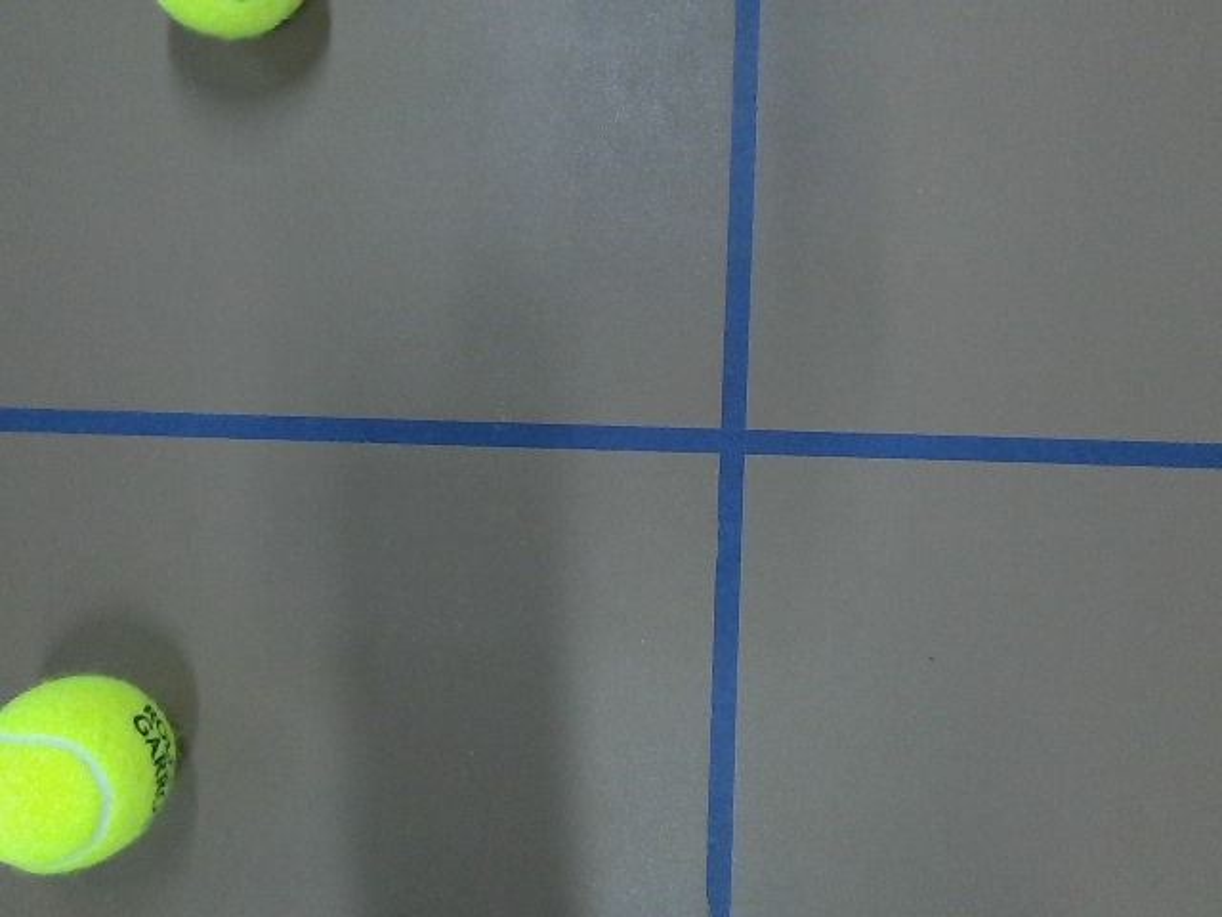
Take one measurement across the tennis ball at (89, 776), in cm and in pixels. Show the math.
True size ≈ 6.8 cm
Edge pixels: (89, 675), (89, 866)
Size in the image = 866 - 675 = 191 px
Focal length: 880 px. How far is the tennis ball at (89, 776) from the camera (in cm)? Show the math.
Depth = focal length · true size / size in the image = 880 · 6.8 / 191 = 31.3 cm
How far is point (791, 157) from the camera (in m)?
0.36
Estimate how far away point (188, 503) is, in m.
0.37
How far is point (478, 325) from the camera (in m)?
0.36
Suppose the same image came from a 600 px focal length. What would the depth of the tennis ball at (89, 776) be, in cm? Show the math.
Depth = focal length · true size / size in the image = 600 · 6.8 / 191 = 21.4 cm
